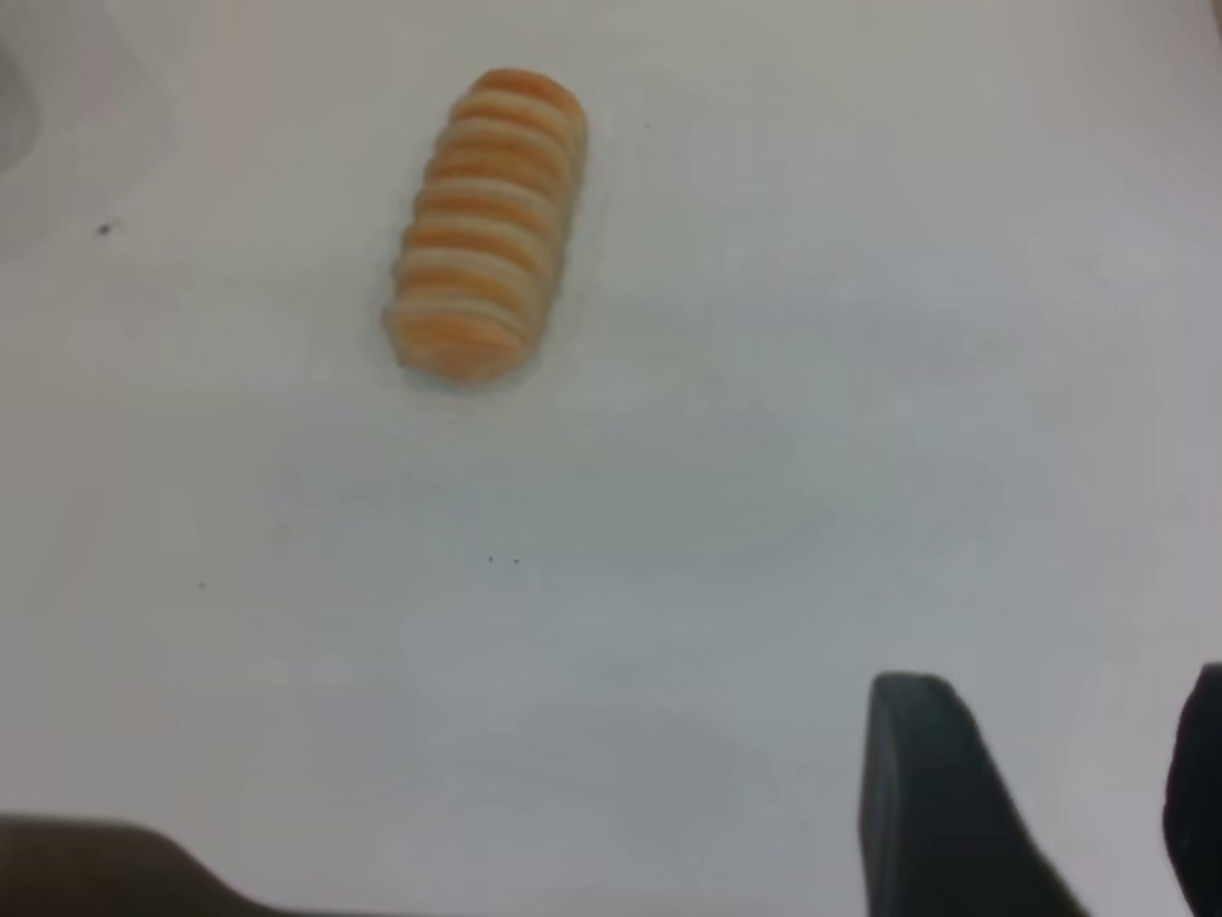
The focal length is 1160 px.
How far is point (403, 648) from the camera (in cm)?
42.7
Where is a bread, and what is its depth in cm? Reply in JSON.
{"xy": [482, 262], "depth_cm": 44.7}
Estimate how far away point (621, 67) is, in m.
0.548
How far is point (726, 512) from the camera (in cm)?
45.3
